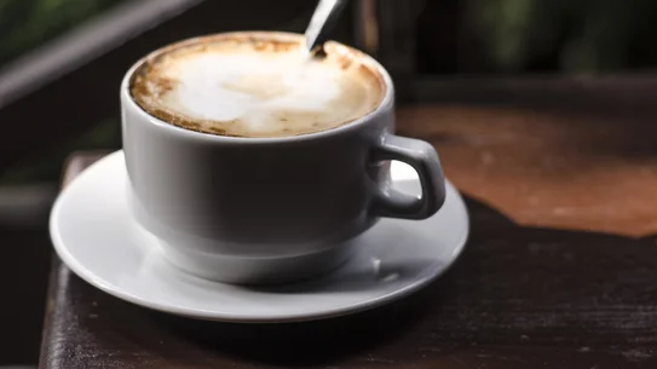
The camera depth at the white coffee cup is 0.51 m.
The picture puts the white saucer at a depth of 0.53 m.
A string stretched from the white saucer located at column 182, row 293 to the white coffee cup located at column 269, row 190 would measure 0.05 m.
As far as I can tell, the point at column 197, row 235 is 0.52 m from the camera.
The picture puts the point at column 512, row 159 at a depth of 0.67 m.
